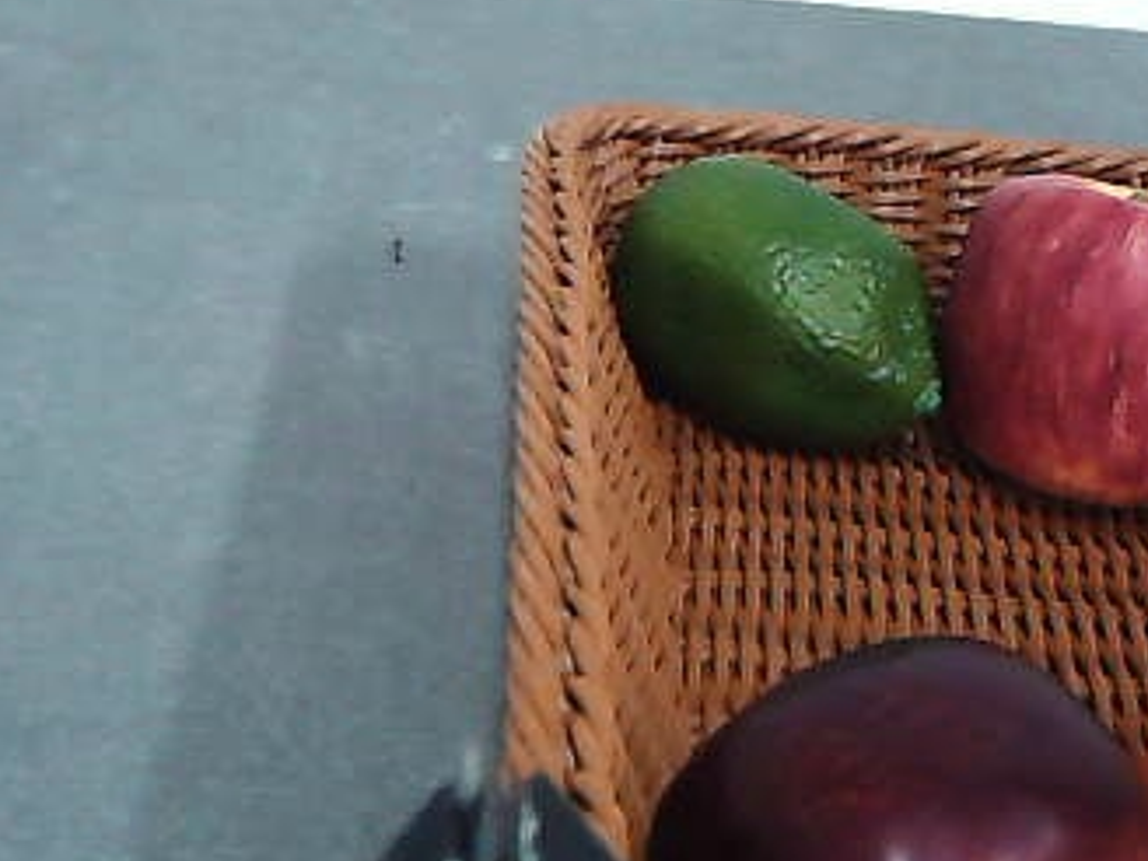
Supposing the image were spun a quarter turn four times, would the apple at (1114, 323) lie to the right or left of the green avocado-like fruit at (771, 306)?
Right

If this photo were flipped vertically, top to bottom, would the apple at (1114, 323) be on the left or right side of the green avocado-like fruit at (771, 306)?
Right

